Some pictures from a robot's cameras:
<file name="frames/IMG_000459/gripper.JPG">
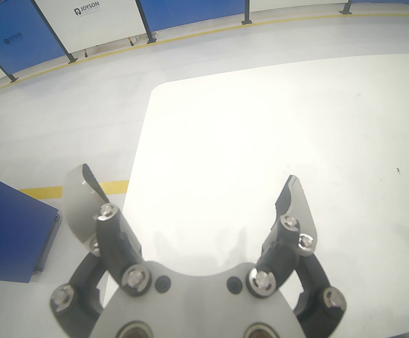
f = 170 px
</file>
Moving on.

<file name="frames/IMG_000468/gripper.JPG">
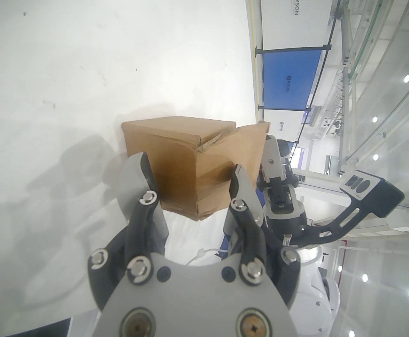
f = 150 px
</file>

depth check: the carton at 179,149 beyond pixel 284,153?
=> No
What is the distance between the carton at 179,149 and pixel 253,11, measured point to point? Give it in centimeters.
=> 325.8 centimetres
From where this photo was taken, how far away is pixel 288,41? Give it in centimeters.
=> 237.4 centimetres
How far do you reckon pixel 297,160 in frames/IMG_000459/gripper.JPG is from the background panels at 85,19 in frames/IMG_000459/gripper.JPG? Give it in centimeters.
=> 360.4 centimetres
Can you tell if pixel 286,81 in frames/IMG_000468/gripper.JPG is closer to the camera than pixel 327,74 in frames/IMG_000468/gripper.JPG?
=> Yes
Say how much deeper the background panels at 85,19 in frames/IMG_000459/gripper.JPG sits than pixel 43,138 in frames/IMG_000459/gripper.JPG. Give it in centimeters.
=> 63.2 centimetres
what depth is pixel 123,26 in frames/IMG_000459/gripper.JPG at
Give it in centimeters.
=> 245.3 centimetres
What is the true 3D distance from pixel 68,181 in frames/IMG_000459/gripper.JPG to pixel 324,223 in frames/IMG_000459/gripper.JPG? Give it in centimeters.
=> 30.3 centimetres
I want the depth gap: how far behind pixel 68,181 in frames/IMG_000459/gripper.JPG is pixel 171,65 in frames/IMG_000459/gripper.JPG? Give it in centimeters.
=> 198.7 centimetres
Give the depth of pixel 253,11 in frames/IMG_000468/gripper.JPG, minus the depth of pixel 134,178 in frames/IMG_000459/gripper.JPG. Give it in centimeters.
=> 181.6 centimetres
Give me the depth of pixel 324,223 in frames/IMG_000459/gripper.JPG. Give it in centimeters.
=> 24.5 centimetres
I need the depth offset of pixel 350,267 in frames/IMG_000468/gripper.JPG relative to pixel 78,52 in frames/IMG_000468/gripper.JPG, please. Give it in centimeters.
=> 466.9 centimetres
